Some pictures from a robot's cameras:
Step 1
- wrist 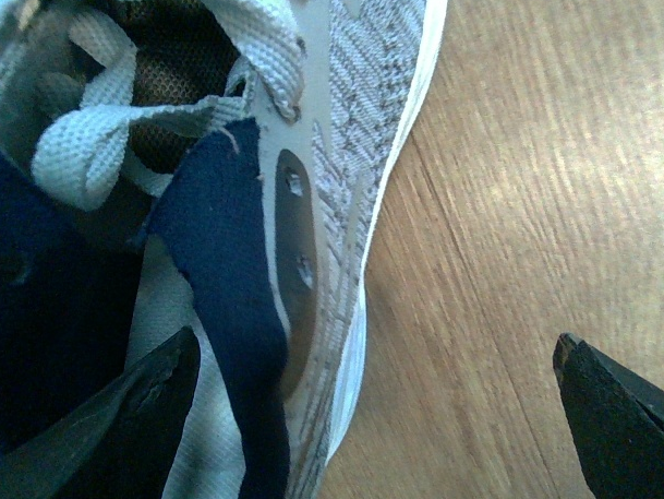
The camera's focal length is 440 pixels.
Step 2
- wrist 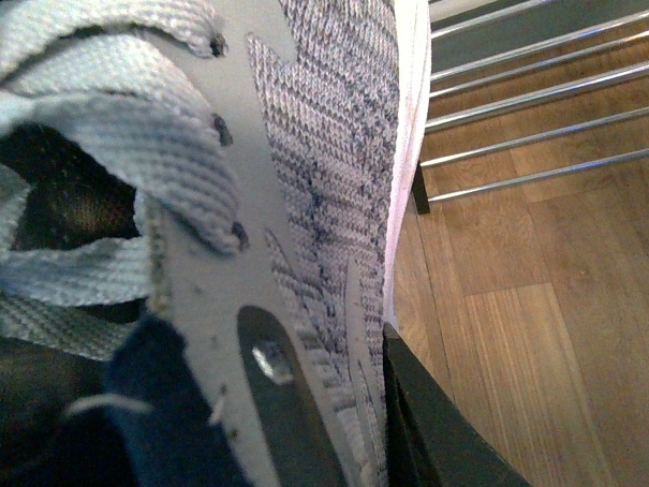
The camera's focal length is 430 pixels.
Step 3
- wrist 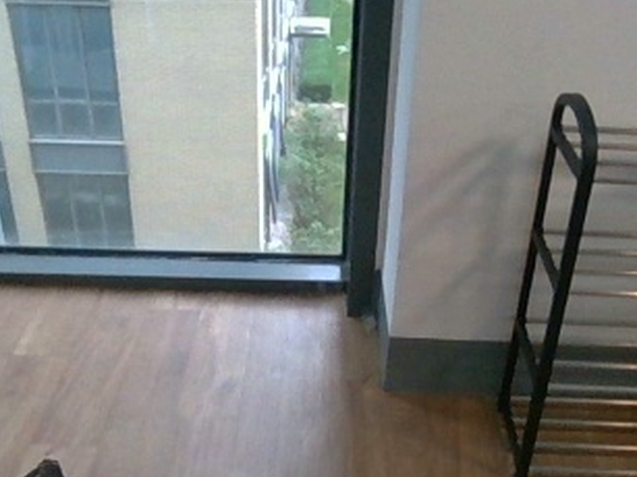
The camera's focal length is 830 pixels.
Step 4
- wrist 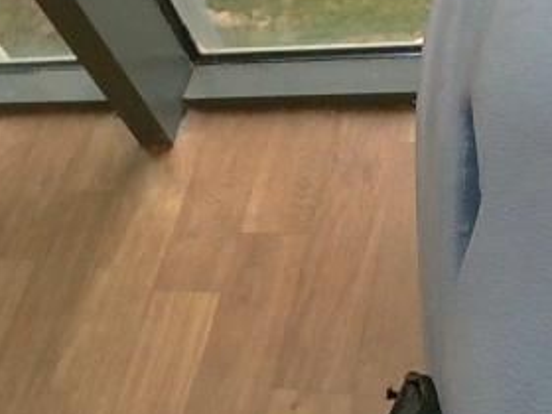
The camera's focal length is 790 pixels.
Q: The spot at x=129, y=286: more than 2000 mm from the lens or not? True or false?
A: false
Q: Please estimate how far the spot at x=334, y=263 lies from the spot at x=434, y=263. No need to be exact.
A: 951 mm
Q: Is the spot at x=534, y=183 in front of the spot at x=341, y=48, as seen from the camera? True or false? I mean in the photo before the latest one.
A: true
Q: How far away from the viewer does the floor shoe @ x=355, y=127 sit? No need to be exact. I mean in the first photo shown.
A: 116 mm
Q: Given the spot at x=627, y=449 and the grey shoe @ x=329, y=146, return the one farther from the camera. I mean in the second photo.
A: the spot at x=627, y=449
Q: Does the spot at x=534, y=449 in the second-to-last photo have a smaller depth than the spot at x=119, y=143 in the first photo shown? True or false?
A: false
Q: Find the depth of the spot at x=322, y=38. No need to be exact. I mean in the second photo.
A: 79 mm
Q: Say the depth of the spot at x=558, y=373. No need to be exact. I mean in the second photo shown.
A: 510 mm
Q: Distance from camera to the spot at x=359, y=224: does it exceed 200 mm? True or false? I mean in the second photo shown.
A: false
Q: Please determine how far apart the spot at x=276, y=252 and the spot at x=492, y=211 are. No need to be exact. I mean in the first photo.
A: 116 mm
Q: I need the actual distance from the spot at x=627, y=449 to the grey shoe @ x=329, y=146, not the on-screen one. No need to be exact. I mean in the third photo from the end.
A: 562 mm
